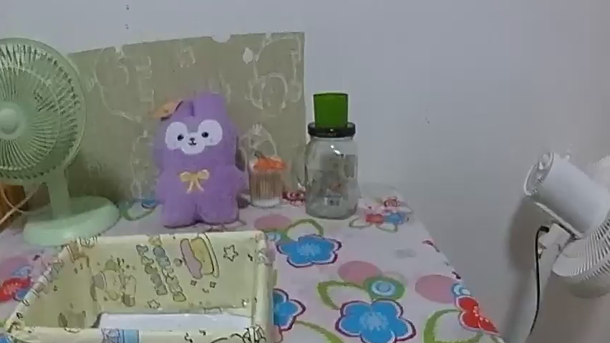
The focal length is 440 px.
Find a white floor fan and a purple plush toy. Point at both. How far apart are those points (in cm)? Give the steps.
White floor fan: pixel (609, 208), depth ≈ 59.6 cm
Purple plush toy: pixel (195, 140), depth ≈ 66.9 cm
Difference in the image plane ≈ 71.4 cm
Depth difference = 66.9 - 59.6 = 7.3 cm
Total distance = √(difference in the image plane² + depth difference²) = √(71.4² + 7.3²) = 71.8 cm
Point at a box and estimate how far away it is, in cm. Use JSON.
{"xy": [167, 318], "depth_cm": 43.2}
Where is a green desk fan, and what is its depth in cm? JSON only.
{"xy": [16, 95], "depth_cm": 50.5}
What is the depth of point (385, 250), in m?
0.568
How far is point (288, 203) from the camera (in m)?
0.731
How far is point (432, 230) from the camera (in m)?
0.837
